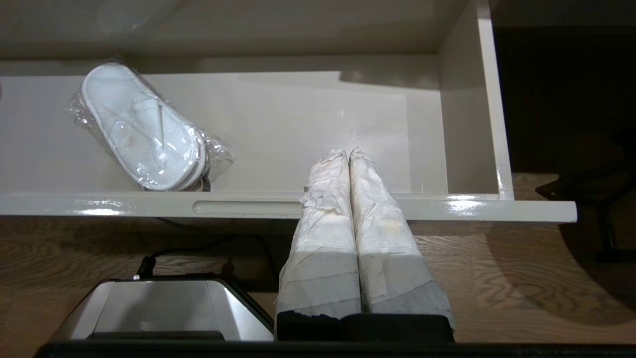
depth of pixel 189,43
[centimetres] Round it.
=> 52
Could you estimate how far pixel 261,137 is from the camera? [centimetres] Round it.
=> 52
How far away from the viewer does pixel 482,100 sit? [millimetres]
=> 378
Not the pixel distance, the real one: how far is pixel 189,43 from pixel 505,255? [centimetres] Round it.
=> 90
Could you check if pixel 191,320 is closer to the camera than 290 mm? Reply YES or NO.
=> NO
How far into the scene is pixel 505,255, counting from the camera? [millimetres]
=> 865
